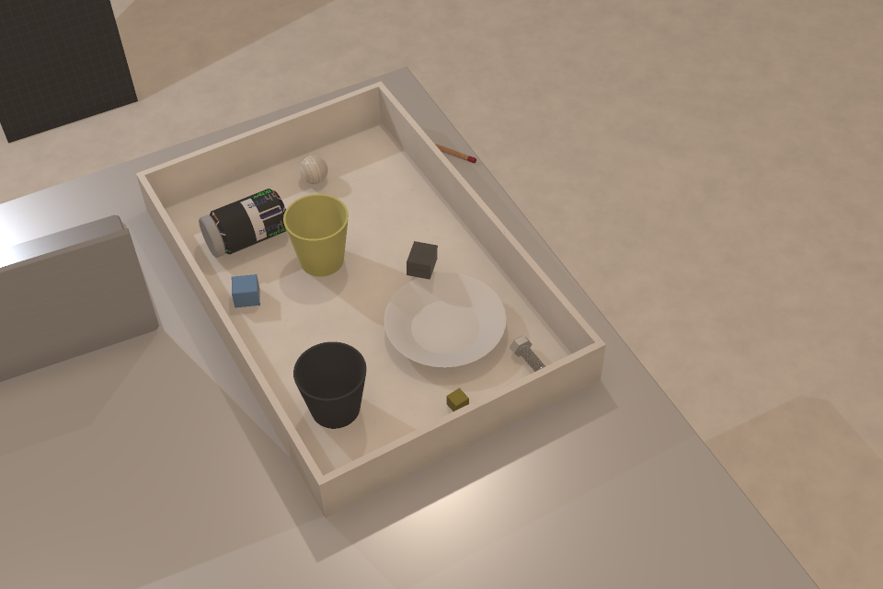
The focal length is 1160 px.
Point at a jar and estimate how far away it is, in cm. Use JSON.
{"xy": [244, 223], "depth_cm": 162.1}
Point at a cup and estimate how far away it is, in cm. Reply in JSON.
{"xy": [315, 225], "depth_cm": 164.3}
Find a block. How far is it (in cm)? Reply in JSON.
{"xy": [457, 399], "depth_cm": 146.5}
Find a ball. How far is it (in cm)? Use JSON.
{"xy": [314, 169], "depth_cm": 172.0}
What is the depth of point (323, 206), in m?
1.62
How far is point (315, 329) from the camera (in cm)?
156.9
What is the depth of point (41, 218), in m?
1.72
